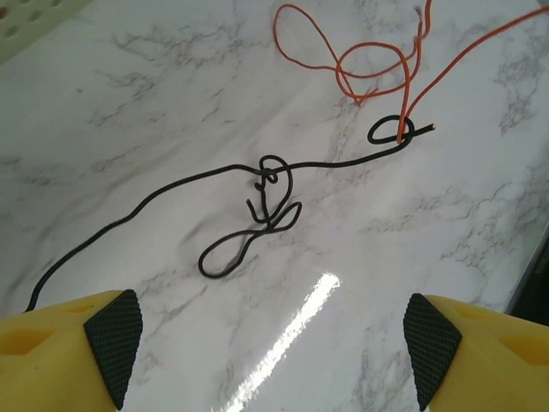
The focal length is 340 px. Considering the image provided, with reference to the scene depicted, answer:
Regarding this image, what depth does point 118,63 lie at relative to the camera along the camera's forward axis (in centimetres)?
21.6

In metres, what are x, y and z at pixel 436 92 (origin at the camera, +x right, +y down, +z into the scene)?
(0.150, -0.105, 0.317)

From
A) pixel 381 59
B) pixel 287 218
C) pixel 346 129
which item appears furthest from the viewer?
pixel 381 59

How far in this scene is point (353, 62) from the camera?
11.25 inches

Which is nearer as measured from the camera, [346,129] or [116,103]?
[116,103]

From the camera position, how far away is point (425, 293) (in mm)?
282

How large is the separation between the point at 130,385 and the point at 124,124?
155 mm

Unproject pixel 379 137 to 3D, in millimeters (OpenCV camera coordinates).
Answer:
(87, -57, 285)

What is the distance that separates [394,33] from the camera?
1.011 ft

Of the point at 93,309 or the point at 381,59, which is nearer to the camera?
the point at 93,309

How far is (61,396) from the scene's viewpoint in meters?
0.06

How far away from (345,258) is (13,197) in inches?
8.43

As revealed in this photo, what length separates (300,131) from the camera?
0.846ft

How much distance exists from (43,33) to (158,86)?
0.07 meters

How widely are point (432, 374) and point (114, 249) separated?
7.00 inches

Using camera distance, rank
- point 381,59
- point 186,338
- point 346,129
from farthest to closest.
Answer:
point 381,59
point 346,129
point 186,338

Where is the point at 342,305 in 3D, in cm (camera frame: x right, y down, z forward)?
(5.0, 7.3, 25.2)

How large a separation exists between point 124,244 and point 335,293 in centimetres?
14.8

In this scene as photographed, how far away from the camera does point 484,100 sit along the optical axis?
0.34 m

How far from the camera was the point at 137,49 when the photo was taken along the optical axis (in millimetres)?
221

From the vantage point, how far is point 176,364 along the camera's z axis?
8.07 inches

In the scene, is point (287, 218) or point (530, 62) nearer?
point (287, 218)

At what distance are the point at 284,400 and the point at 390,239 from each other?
0.467 feet
